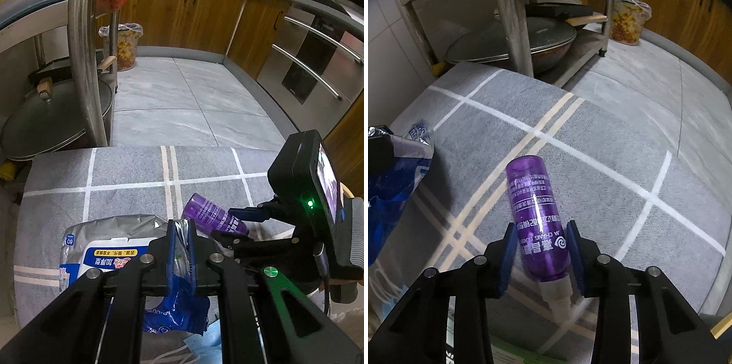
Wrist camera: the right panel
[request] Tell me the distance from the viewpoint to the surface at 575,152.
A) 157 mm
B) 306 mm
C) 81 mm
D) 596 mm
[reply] A
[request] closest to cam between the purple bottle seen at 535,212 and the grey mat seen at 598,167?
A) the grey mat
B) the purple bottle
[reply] B
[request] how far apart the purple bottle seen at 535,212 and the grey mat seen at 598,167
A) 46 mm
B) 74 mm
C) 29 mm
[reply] B
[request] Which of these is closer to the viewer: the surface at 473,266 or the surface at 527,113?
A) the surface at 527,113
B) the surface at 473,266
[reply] B
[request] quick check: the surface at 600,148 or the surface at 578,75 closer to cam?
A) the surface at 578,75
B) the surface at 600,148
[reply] B
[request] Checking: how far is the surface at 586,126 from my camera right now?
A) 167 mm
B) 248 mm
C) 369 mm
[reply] A
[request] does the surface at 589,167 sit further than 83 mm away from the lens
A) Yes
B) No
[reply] A
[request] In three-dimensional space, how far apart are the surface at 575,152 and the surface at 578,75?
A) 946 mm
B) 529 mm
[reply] B
